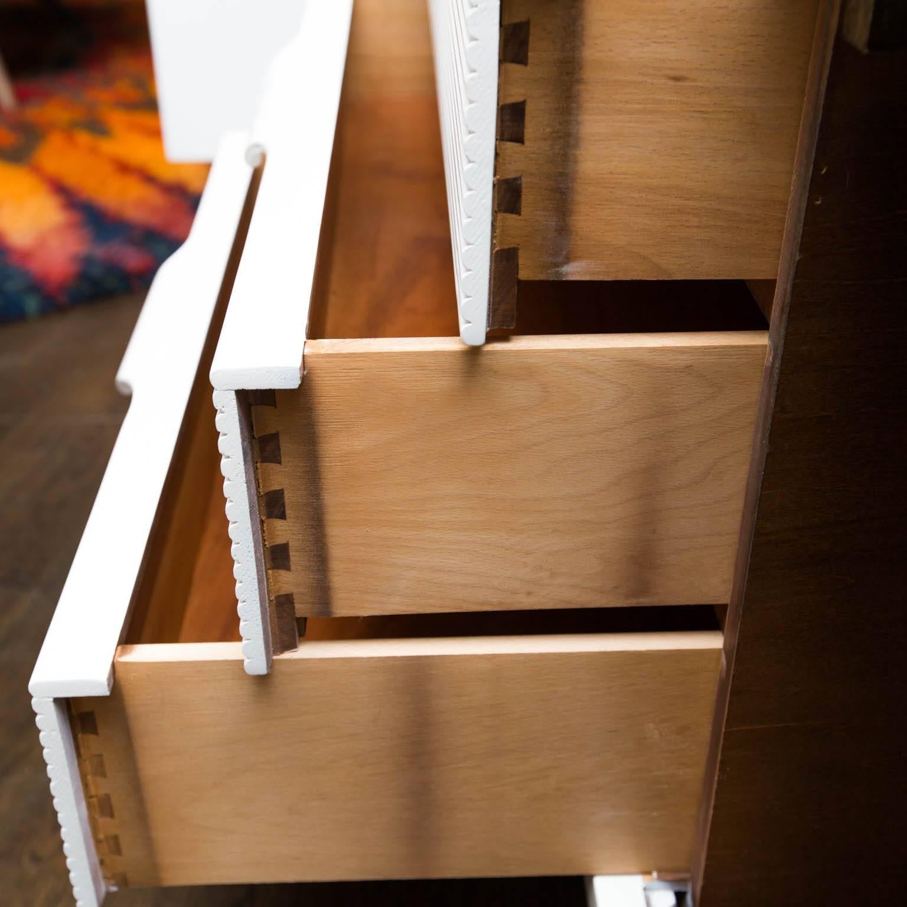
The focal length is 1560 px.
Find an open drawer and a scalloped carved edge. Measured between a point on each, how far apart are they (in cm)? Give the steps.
Open drawer: pixel (345, 690), depth ≈ 87.1 cm
Scalloped carved edge: pixel (243, 529), depth ≈ 80.4 cm
Offset across the image ≈ 10.5 cm
Depth offset = 87.1 − 80.4 = 6.7 cm
Distance = √(offset across the image² + depth offset²) = √(10.5² + 6.7²) = 12.5 cm
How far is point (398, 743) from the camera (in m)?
0.890
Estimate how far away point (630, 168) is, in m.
0.747
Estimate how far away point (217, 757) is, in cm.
88.7
